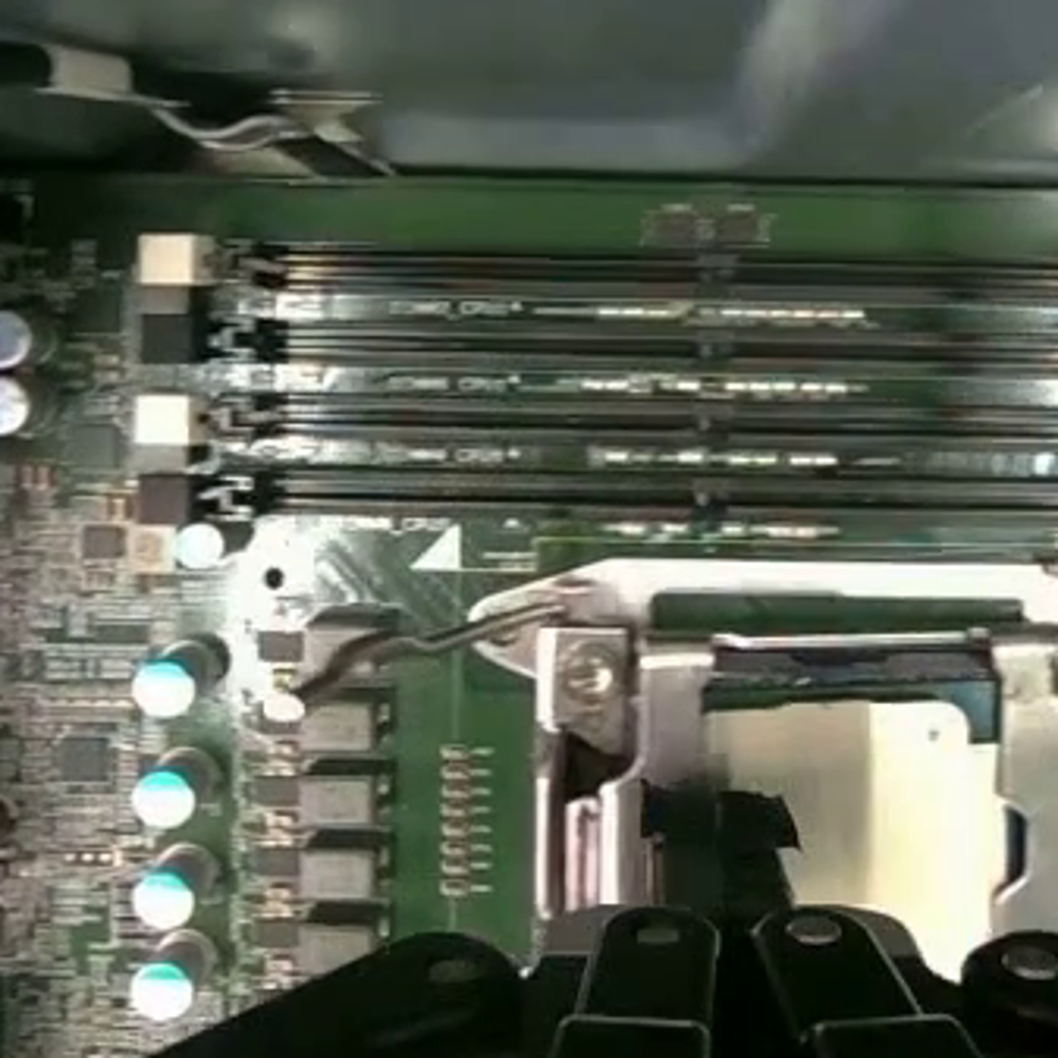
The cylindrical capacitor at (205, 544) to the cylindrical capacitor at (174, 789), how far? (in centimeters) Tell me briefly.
Estimated: 3.3 cm.
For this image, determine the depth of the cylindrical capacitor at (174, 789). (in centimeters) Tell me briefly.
About 16.7 cm.
